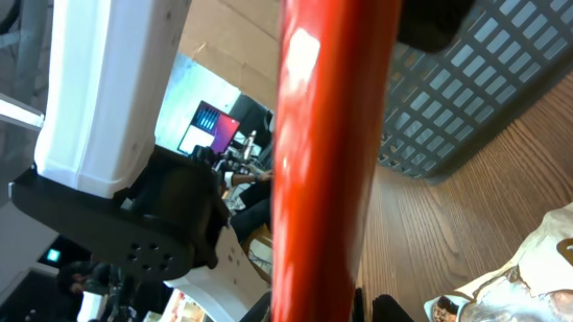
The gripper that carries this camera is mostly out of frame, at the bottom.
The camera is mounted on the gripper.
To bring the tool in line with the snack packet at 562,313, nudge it right.
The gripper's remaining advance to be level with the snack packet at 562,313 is 15.0 centimeters.
